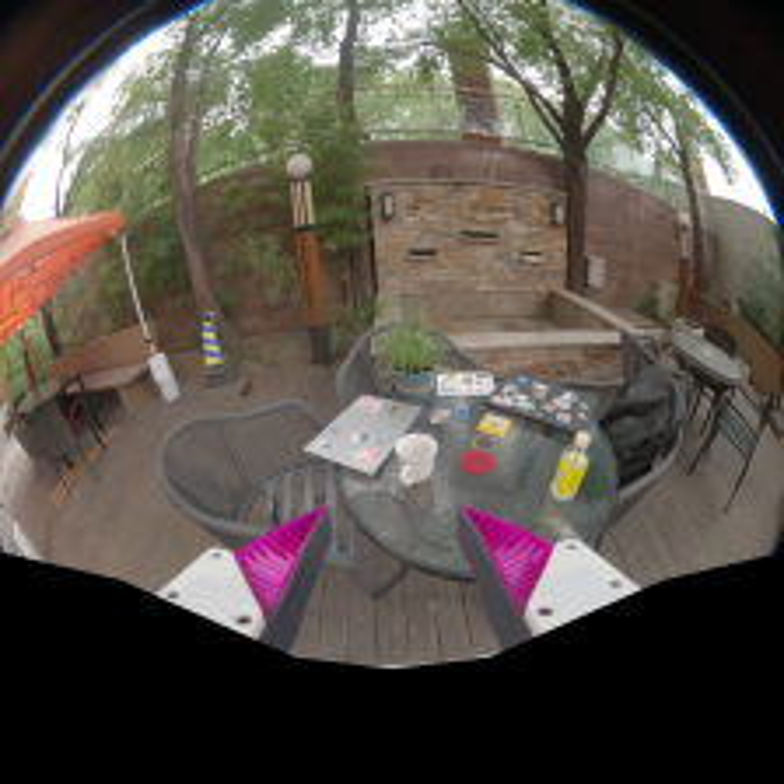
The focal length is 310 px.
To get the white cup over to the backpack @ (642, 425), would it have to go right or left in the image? right
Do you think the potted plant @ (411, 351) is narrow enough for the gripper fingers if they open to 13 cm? no
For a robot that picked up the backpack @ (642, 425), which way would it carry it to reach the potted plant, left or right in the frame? left
